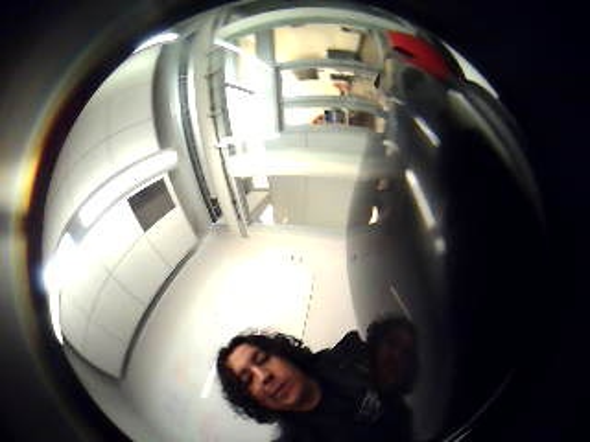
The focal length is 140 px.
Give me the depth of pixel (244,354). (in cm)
Approximately 31.5 cm.

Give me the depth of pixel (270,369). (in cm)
Approximately 28.5 cm.

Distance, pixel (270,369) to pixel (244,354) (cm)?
Approximately 8.3 cm.

